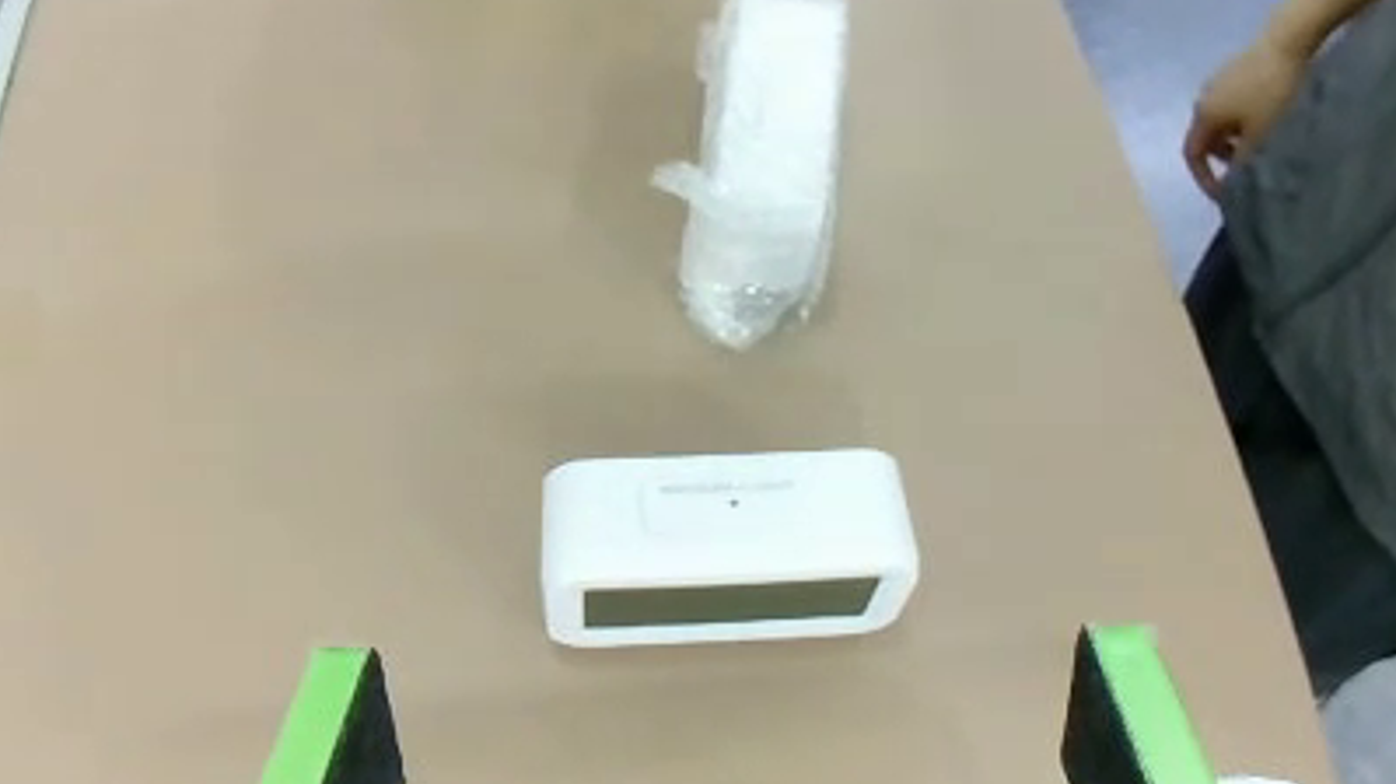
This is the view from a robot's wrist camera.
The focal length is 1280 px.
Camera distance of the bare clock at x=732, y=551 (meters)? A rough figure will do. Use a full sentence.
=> The camera is separated from the bare clock at x=732, y=551 by 0.44 m.
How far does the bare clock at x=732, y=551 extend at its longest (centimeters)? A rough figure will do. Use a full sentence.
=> The span of the bare clock at x=732, y=551 along its longest direction is 13 cm.
